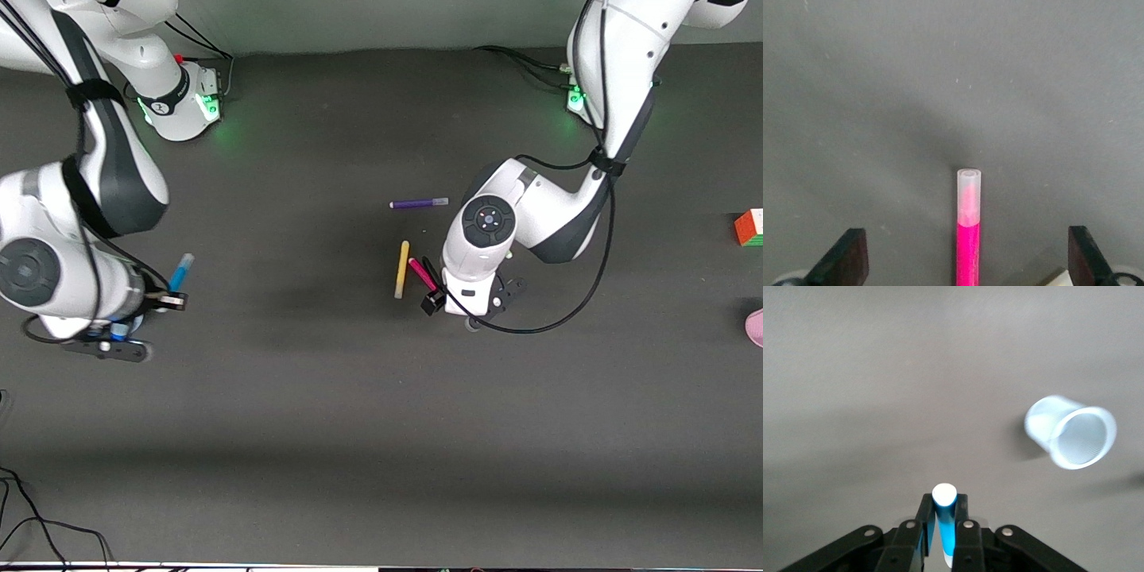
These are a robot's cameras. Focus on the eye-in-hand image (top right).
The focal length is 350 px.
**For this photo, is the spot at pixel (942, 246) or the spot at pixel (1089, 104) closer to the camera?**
The spot at pixel (1089, 104)

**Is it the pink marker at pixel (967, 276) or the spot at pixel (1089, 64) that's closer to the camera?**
The spot at pixel (1089, 64)

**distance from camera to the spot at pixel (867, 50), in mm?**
About 220 mm

